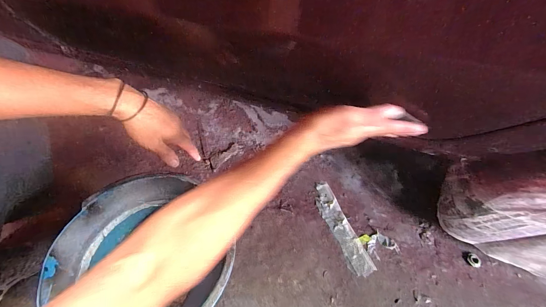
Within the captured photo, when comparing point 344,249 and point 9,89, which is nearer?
point 9,89

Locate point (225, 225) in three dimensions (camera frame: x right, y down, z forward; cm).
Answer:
(-5.3, 8.0, 28.8)

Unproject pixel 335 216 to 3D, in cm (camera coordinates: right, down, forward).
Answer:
(16.4, 16.8, 68.9)

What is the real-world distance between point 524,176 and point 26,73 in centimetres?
69.8

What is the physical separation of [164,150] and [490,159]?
0.533m

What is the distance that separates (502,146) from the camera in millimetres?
363

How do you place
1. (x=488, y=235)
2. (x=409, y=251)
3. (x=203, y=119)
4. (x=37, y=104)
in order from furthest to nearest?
(x=203, y=119) → (x=409, y=251) → (x=488, y=235) → (x=37, y=104)

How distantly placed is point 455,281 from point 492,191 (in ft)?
0.934

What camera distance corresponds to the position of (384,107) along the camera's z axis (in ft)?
1.088

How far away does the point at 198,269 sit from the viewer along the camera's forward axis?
0.270m

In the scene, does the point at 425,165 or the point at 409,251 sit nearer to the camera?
the point at 409,251

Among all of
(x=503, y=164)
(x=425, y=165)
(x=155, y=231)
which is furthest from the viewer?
(x=425, y=165)

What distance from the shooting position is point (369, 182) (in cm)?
74.8

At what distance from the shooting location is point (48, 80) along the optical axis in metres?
0.325

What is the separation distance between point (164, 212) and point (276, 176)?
0.135m

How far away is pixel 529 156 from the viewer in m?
0.364

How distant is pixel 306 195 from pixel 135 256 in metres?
0.516

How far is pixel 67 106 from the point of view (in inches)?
13.35

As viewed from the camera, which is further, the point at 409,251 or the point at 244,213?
the point at 409,251

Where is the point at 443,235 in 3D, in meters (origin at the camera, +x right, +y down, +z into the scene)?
(0.437, 0.210, 0.667)

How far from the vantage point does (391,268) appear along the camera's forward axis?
624mm

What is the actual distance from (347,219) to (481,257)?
1.072 ft

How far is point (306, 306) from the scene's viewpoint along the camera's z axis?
1.855 feet
